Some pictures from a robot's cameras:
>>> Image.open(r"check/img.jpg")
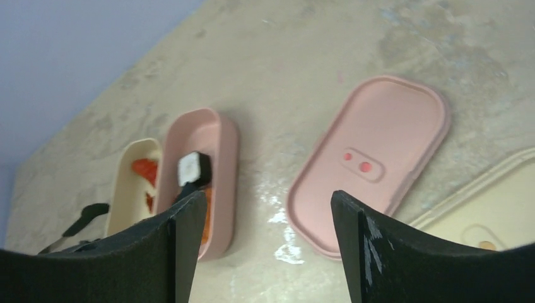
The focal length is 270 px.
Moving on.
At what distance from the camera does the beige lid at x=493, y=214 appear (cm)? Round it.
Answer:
20 cm
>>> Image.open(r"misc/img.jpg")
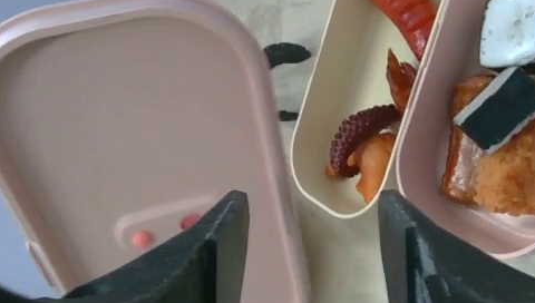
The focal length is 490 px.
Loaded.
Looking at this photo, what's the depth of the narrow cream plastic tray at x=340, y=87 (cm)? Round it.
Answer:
36 cm
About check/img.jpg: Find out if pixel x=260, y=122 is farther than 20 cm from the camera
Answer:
Yes
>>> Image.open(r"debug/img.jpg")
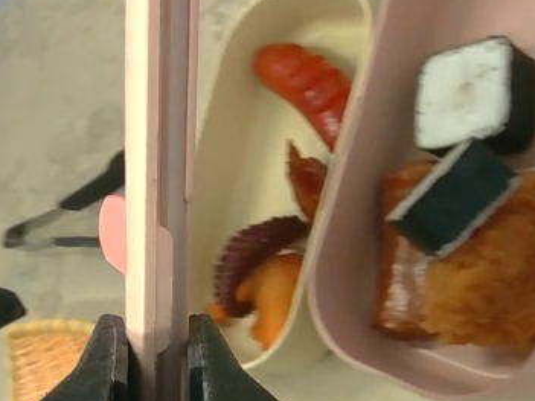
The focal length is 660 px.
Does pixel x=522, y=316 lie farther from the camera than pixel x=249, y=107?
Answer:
No
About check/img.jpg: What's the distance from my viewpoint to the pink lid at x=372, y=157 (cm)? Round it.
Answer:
26 cm
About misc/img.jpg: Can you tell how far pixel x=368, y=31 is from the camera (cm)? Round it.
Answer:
35 cm
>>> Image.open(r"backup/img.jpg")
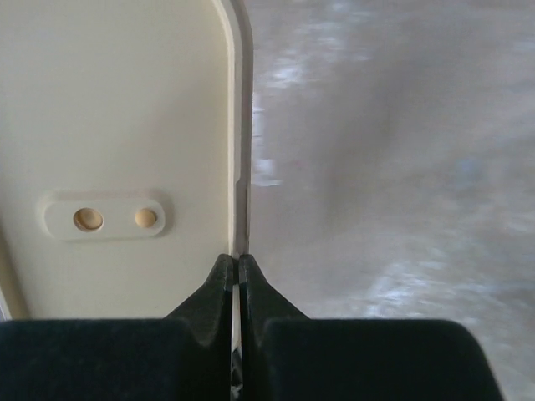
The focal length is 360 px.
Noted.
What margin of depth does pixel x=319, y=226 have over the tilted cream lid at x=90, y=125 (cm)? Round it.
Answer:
9 cm
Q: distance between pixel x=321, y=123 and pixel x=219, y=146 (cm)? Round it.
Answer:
8 cm
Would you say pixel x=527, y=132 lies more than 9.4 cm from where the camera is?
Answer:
Yes
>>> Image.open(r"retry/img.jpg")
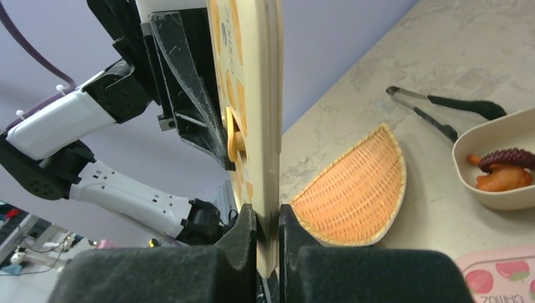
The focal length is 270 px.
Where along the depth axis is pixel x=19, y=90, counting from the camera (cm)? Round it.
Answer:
58 cm
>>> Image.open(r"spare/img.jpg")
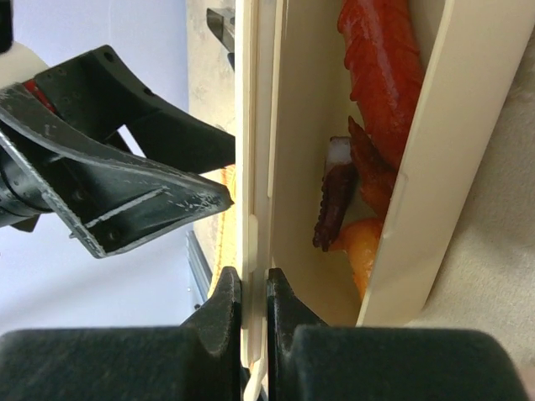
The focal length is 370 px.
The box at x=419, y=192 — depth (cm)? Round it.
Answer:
13 cm
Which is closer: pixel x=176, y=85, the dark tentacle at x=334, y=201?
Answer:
The dark tentacle at x=334, y=201
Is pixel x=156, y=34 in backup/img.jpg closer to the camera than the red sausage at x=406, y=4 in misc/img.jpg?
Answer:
Yes
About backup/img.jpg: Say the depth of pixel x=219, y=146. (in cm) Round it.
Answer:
13 cm
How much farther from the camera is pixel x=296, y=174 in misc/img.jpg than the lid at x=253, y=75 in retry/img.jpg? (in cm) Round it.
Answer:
27 cm
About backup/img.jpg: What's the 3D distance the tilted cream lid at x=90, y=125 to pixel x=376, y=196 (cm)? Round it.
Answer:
13 cm
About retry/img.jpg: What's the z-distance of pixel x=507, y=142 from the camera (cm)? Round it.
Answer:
34 cm
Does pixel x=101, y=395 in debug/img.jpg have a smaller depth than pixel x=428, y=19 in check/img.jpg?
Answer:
Yes
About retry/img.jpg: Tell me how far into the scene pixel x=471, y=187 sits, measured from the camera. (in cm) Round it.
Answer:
30 cm
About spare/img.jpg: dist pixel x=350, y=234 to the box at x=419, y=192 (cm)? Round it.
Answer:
6 cm
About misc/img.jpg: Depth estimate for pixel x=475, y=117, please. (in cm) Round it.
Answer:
22 cm
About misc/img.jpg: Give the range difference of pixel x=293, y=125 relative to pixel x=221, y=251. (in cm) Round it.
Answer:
33 cm
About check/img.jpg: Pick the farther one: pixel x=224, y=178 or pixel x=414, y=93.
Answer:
Pixel x=224, y=178
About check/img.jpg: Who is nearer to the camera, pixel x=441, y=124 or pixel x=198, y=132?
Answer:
Pixel x=441, y=124
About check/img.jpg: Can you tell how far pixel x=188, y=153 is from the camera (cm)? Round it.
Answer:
36 cm
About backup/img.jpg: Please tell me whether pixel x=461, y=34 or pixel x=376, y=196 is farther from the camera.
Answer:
Pixel x=376, y=196
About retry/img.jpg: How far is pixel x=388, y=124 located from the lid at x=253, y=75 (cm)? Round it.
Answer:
48 cm
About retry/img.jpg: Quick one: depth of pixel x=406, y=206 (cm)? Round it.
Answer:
39 cm
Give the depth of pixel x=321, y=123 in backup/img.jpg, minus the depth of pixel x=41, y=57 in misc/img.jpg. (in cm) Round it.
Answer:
-6 cm
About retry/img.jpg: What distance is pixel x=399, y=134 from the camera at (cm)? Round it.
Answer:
48 cm
